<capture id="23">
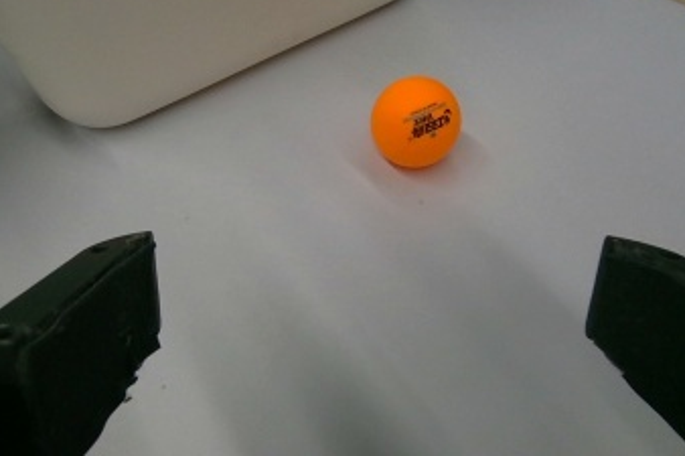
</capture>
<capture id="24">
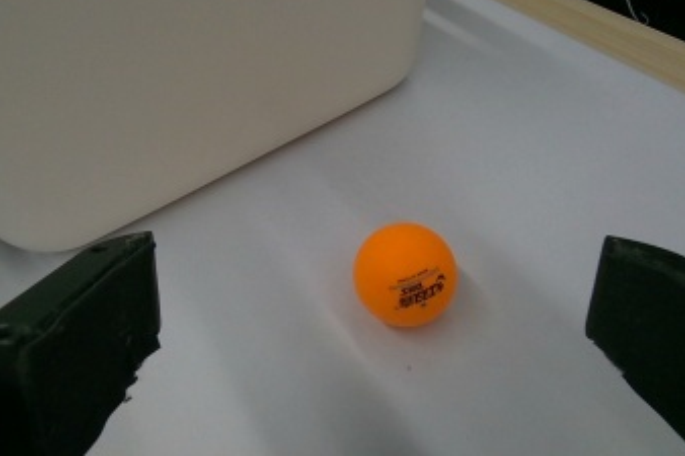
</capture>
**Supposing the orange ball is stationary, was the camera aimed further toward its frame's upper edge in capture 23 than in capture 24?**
no

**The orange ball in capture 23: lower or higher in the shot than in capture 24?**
higher

